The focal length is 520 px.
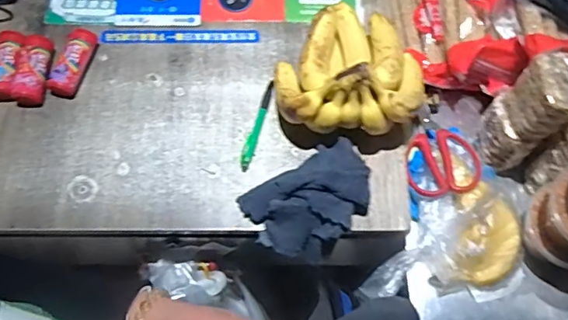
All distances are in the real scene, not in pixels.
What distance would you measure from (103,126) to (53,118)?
6.8 cm

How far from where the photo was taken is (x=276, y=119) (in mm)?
695

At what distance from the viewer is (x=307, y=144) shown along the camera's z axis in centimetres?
67.9

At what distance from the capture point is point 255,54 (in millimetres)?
741

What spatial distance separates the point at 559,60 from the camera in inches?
23.05

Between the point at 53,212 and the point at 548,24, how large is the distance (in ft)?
2.18

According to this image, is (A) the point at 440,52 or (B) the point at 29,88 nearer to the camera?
(B) the point at 29,88

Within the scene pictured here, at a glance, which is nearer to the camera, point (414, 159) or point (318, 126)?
point (318, 126)

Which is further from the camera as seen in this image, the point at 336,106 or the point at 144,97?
the point at 144,97

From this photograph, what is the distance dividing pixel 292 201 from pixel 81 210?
0.26 meters

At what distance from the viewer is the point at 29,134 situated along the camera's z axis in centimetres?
67.9

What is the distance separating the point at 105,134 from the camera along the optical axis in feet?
2.24

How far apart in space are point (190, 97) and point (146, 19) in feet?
0.48

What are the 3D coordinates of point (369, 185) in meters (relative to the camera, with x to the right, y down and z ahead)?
(0.107, 0.032, 0.646)

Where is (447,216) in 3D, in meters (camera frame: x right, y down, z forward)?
(0.211, 0.072, 0.656)

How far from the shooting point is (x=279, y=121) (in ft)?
2.29

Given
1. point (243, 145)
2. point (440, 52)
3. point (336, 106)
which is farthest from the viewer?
point (440, 52)

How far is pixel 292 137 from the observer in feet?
2.27

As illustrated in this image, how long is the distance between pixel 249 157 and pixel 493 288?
35.6 cm

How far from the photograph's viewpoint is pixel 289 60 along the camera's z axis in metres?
0.72

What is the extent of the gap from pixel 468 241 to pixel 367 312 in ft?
0.89

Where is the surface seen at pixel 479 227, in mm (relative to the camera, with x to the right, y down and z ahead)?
(241, 84, 628)

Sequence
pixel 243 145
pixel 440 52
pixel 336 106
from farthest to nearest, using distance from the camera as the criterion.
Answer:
pixel 440 52
pixel 243 145
pixel 336 106
